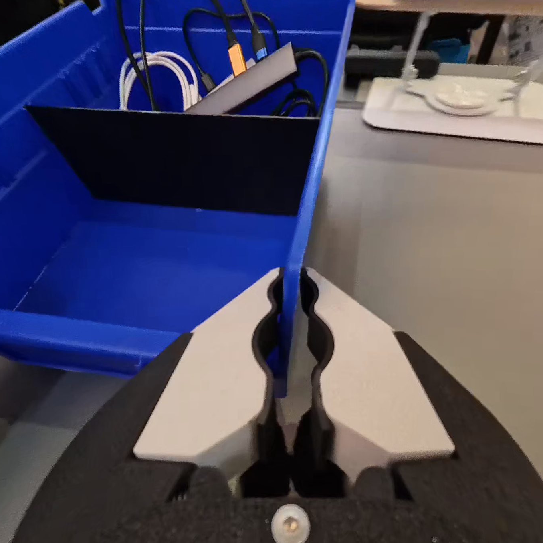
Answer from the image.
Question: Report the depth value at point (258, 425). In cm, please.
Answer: 6.7 centimeters.

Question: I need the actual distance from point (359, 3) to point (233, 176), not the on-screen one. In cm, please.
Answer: 20.5 centimeters.

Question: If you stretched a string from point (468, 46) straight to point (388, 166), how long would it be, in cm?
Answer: 195.8 centimeters.

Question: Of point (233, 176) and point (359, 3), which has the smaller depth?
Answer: Point (233, 176).

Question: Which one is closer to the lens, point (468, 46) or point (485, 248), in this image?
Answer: Point (485, 248).

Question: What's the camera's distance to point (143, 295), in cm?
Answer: 22.6 centimeters.

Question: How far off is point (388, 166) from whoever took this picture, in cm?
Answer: 33.6 centimeters.

